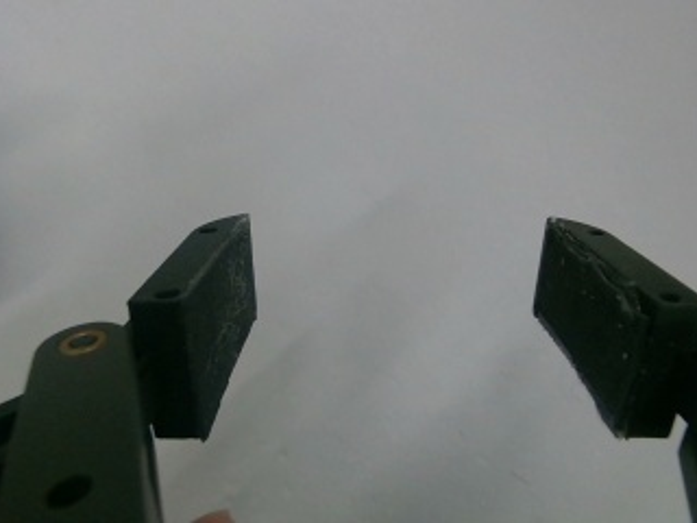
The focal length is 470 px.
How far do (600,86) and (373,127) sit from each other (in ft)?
0.363

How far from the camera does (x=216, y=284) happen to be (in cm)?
8.9

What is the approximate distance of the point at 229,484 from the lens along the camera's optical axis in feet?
0.450

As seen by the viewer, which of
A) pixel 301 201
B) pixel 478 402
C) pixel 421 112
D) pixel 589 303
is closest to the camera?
pixel 589 303

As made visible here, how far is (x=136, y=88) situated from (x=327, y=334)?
0.121 metres

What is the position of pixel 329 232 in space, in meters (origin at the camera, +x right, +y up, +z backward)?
(-0.006, 0.011, -0.170)

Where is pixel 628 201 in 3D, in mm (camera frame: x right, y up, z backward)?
(115, 25, -190)

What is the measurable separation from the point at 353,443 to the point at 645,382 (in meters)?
0.092

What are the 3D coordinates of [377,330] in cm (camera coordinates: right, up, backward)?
(1.0, -2.3, -15.9)

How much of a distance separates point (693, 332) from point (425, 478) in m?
0.096

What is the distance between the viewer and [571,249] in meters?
0.093

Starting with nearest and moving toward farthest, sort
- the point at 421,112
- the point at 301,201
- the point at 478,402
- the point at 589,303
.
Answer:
the point at 589,303 → the point at 478,402 → the point at 301,201 → the point at 421,112

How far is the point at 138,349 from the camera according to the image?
76 mm

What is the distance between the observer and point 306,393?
0.149 m

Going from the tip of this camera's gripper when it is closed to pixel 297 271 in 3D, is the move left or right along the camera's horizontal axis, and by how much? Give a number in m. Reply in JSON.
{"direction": "left", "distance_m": 0.026}

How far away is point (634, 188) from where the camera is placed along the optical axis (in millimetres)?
192

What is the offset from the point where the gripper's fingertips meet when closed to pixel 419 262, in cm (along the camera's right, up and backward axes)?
(1.7, -0.5, -6.2)

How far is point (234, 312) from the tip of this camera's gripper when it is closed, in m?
0.037

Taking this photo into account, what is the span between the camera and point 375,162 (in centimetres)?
18.4

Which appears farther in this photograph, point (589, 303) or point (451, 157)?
point (451, 157)

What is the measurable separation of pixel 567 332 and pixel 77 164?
0.167 meters

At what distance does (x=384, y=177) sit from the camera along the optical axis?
0.595ft

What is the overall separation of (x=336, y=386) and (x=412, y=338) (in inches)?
1.18

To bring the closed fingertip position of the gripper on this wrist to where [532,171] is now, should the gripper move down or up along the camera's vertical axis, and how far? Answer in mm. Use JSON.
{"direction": "up", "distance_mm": 32}

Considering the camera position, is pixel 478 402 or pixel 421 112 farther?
pixel 421 112

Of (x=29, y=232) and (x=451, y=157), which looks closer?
(x=29, y=232)

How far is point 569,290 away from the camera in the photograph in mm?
95
